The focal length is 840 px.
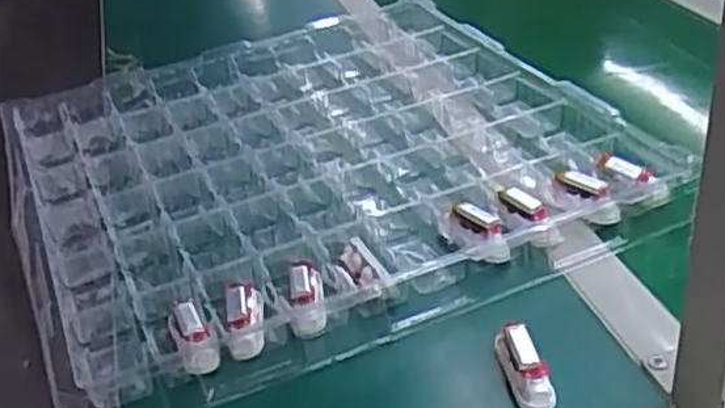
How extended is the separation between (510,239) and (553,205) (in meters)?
0.06

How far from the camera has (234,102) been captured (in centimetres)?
85.2

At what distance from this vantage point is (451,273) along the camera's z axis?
1.851 feet

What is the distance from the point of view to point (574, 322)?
537 millimetres

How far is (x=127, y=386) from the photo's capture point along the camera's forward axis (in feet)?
1.66

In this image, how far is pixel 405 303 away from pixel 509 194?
117mm

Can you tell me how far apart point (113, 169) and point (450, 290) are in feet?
1.15

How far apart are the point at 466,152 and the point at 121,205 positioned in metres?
0.29

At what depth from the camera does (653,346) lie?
1.647 ft

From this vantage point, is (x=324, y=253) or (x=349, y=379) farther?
(x=324, y=253)

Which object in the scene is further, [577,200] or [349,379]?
[577,200]

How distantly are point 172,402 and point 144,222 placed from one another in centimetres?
21.6

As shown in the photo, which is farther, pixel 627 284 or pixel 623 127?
pixel 623 127

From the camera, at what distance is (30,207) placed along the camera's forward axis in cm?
64.9

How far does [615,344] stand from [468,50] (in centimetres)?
40.8

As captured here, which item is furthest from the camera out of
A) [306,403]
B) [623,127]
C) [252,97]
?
[252,97]

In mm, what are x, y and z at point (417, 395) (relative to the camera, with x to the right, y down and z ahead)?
(33, 114, 499)

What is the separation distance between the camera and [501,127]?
2.402 ft

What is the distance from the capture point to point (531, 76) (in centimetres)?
77.2

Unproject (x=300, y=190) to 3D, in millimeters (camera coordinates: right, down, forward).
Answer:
(-50, -10, 677)

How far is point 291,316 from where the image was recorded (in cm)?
51.7

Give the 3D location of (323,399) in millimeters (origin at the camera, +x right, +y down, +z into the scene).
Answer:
(-24, 117, 501)

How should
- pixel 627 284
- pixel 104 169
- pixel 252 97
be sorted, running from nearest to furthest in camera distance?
1. pixel 627 284
2. pixel 104 169
3. pixel 252 97
